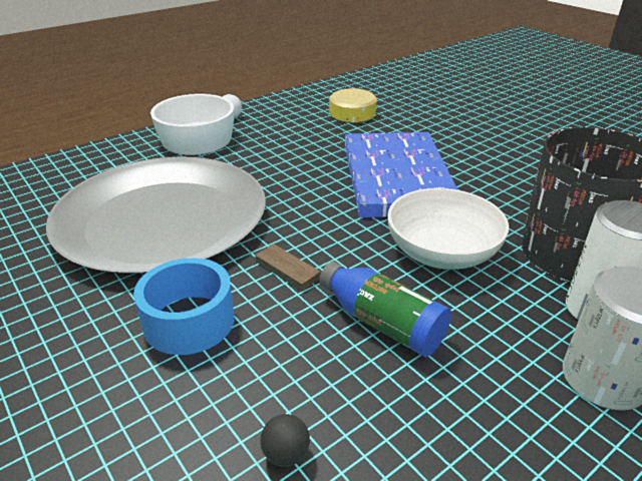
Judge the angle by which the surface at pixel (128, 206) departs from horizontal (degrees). 0°
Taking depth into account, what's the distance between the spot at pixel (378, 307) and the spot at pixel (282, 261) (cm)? 15.3 cm
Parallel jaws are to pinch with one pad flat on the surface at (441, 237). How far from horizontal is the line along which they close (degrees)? 90°
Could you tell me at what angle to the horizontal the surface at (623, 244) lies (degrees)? 90°
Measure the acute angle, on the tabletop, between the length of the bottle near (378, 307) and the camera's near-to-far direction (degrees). 49°
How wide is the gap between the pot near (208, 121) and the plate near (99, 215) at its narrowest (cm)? 4.6 cm
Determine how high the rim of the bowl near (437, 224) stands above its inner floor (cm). 4.1 cm
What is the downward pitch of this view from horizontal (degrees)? 36°
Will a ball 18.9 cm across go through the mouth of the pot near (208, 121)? nope
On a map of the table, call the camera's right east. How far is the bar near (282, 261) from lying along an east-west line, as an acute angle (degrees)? 43°
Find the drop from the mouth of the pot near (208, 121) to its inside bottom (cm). 4.6 cm
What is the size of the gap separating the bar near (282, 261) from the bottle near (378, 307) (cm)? 2.2 cm
